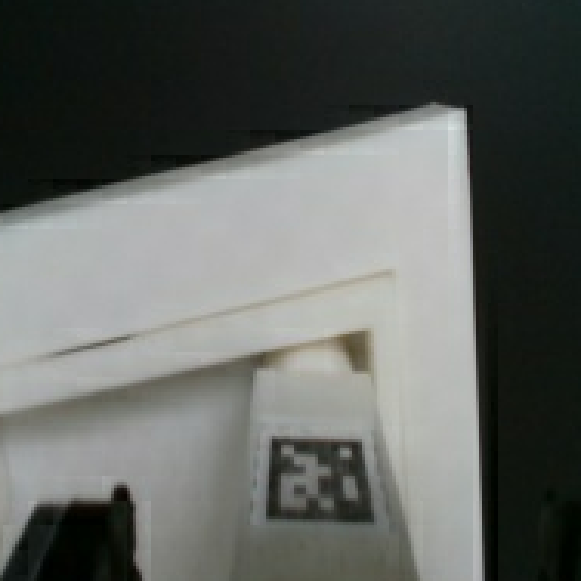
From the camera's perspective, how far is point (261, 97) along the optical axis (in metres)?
0.15

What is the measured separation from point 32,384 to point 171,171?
0.05 m

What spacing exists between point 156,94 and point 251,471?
77mm

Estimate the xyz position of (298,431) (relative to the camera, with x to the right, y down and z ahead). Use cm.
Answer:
(0.2, 1.8, 11.1)

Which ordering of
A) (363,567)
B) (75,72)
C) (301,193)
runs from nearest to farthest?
(363,567), (301,193), (75,72)

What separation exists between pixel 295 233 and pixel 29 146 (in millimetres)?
85

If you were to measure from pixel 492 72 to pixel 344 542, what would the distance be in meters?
0.10

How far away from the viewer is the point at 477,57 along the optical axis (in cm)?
14.5

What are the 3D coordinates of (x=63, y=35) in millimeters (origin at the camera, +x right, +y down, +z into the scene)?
(-66, -42, 144)

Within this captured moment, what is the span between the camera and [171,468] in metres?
0.16

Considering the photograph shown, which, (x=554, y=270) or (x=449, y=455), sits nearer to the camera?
(x=449, y=455)

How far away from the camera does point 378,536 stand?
3.50 inches

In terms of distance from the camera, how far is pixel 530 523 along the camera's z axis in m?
0.17

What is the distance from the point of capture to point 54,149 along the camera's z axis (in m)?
0.15

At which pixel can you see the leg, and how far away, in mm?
[322,465], 103 mm

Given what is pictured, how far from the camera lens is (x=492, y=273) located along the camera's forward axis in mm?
154

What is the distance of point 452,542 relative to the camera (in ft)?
0.45

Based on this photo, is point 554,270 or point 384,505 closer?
point 384,505
